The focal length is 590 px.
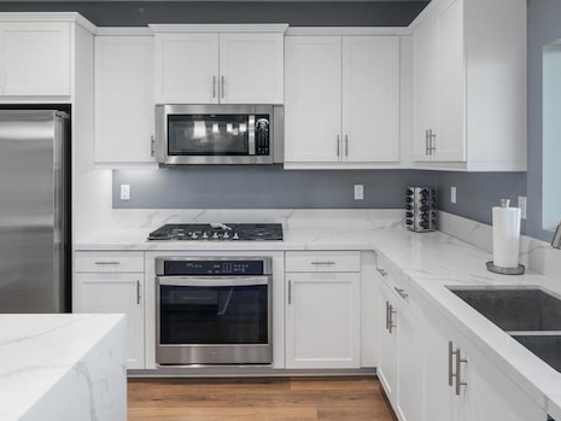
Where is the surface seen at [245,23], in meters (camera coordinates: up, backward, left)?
(1.31, -4.17, 0.24)

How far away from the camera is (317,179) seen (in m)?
4.25

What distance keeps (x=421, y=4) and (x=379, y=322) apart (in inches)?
89.1

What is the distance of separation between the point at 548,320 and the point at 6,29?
3362 millimetres

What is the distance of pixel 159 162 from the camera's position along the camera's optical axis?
384cm

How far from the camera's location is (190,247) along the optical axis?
3.54m

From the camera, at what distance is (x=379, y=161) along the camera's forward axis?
3.94 metres

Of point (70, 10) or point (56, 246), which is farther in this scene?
point (70, 10)

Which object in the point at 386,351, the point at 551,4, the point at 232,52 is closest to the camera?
the point at 551,4

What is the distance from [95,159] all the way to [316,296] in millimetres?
1696

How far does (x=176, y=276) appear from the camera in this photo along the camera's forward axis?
354 cm

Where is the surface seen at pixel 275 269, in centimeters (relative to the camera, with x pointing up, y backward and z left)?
(-36, -359, 3)

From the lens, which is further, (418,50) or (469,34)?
(418,50)

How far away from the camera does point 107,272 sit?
3.59m

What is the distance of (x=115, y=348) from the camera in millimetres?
1693

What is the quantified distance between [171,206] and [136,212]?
25 cm

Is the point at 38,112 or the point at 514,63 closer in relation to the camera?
the point at 514,63

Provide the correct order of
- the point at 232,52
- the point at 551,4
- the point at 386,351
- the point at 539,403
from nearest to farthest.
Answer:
1. the point at 539,403
2. the point at 551,4
3. the point at 386,351
4. the point at 232,52

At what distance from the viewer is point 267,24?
12.7ft

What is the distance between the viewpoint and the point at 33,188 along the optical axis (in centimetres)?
343

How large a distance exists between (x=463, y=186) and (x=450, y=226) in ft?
1.03

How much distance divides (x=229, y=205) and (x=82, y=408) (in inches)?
114

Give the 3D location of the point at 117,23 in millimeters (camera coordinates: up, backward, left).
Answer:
(1312, -4190, 1144)
